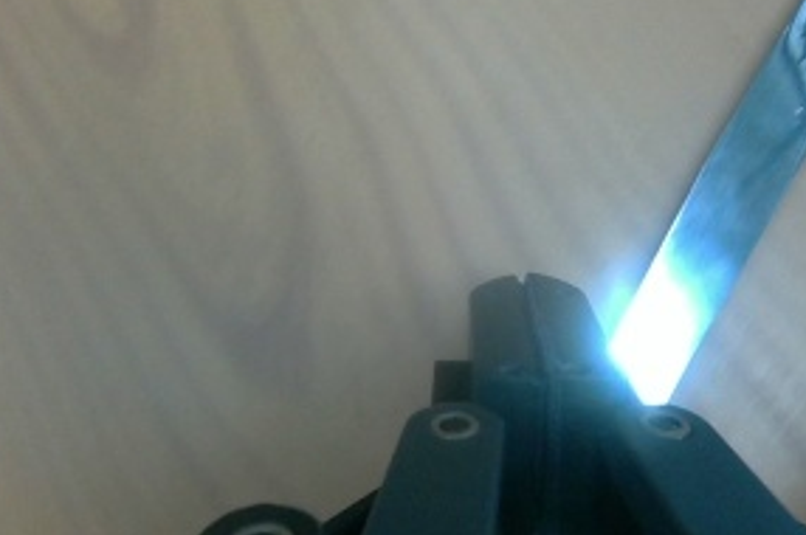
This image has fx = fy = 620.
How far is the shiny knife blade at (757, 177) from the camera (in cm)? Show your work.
Real span ≈ 1.6 cm
Edges: (712, 152), (786, 193)
Span in the image = √((786 - 712)² + (193 - 152)²) = 85 px
Distance from the camera = focal length · real span / span in the image = 620 · 1.6 / 85 = 11.7 cm
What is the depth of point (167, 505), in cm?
11.4
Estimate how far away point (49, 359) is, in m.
0.121
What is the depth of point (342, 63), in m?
0.126
